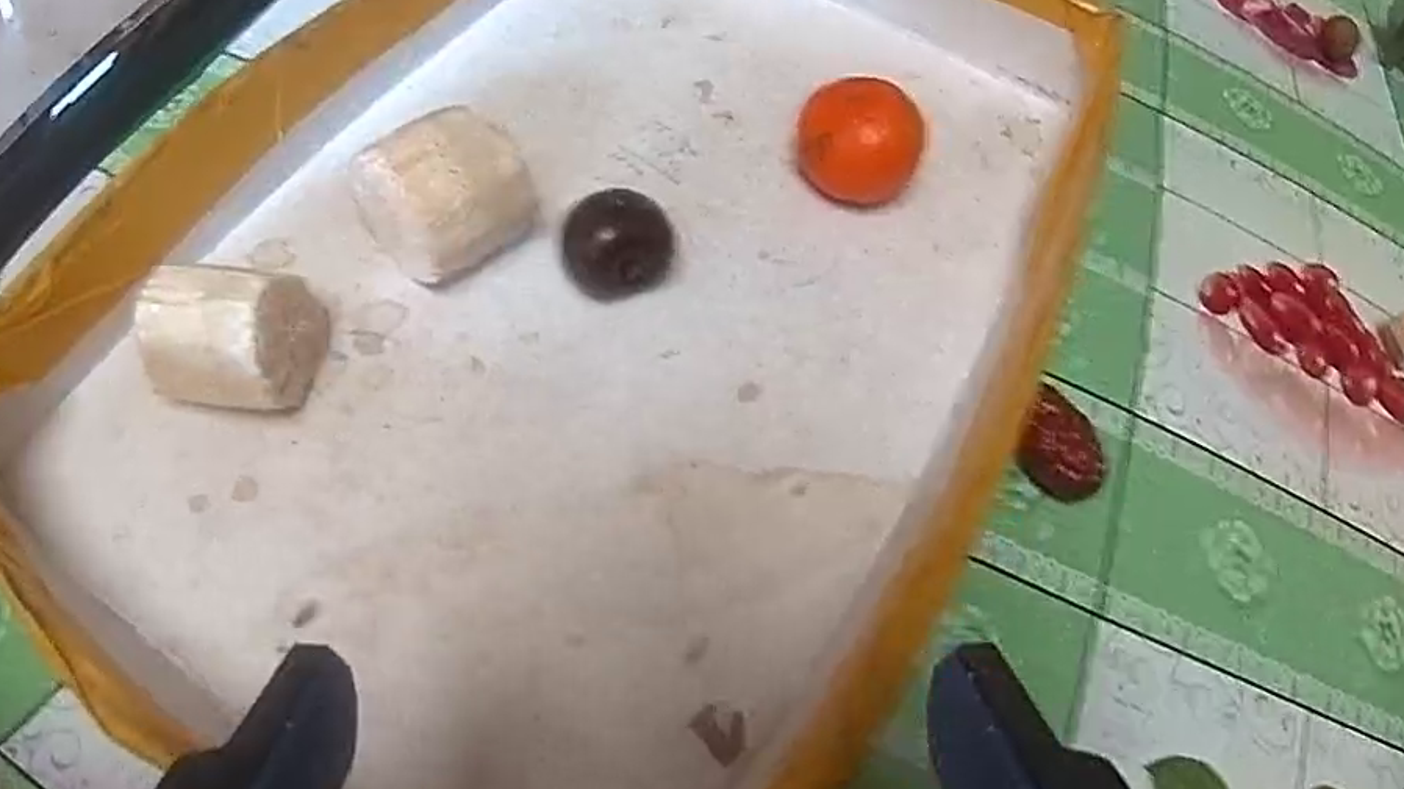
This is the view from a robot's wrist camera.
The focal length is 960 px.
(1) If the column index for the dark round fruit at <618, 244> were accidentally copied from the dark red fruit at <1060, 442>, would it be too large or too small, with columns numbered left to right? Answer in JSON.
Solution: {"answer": "too large"}
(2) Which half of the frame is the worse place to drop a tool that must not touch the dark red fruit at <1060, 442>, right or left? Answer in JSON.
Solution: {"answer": "right"}
